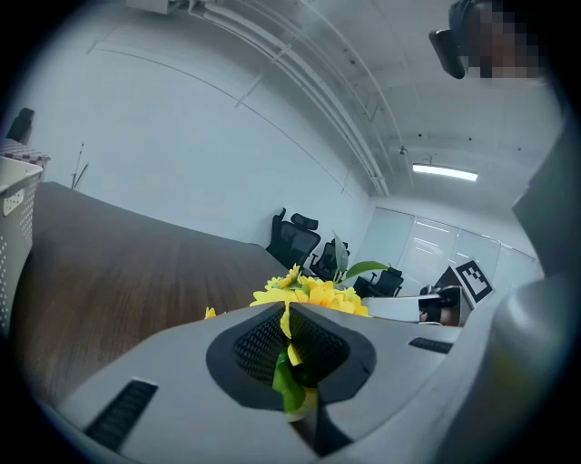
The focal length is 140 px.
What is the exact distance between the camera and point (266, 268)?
0.540 meters

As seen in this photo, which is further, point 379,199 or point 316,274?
point 379,199

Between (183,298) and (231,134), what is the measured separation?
178.6 cm

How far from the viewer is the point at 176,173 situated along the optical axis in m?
1.157

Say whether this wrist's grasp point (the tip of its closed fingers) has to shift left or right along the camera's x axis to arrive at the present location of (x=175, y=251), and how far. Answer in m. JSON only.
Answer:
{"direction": "left", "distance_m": 0.349}

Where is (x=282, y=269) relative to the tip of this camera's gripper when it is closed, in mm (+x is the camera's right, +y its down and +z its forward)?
(-41, 119, 497)

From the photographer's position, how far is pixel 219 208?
154.2cm

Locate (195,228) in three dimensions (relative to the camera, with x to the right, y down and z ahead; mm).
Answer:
(-1125, -36, 1444)

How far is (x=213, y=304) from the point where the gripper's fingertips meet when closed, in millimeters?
230

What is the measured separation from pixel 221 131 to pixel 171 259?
5.404ft

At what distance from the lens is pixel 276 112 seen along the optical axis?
153.1cm

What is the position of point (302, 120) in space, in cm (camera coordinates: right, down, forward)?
(19.9, -173.7, 178.4)

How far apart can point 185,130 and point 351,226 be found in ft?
11.931

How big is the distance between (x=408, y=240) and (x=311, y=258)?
2344 mm

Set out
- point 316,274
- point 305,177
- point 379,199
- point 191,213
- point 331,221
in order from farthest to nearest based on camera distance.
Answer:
1. point 379,199
2. point 331,221
3. point 316,274
4. point 305,177
5. point 191,213

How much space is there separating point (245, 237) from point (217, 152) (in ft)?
3.729

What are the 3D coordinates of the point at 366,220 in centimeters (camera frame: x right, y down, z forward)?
(205.0, -30.2, 339.0)

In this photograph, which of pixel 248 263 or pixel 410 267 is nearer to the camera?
pixel 248 263

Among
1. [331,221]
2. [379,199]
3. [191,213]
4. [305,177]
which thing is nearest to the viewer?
[191,213]

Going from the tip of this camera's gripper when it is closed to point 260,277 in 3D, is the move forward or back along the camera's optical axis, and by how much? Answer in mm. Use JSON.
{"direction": "forward", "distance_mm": 336}

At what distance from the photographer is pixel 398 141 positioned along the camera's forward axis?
222.6 cm

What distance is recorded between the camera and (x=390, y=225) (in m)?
2.929

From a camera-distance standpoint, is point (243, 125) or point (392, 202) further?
point (392, 202)

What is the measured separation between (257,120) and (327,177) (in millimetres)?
1511

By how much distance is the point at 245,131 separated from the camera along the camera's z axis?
1419 millimetres

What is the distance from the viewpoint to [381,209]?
3.172 metres

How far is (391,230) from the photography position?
288.6cm
